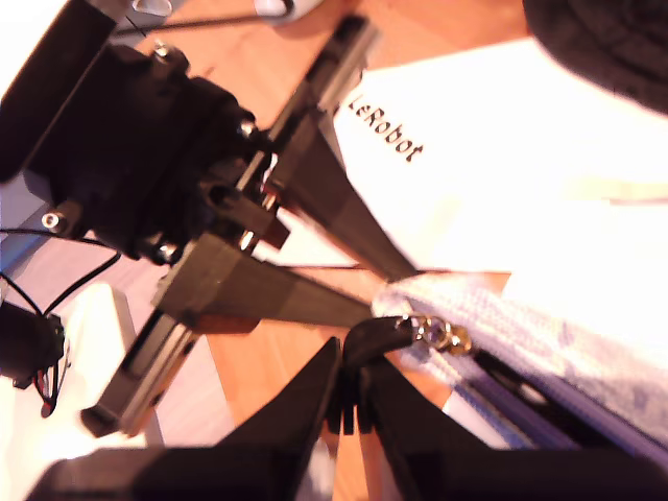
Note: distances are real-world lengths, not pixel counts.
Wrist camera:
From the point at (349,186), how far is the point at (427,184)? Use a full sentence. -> Going straight from the point at (349,186) to the point at (427,184) covers 21.8 cm.
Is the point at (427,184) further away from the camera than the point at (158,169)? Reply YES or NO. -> YES.
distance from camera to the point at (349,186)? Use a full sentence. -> From where the picture was taken, the point at (349,186) is about 15.1 cm away.
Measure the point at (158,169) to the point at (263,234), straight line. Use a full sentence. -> The real-world distance between the point at (158,169) and the point at (263,234) is approximately 3.8 cm.
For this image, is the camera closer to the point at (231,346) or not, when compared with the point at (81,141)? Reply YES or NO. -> NO.
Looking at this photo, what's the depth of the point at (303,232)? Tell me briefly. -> The depth of the point at (303,232) is 39.5 cm.
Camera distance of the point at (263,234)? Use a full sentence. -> The range from the camera to the point at (263,234) is 15.7 cm.
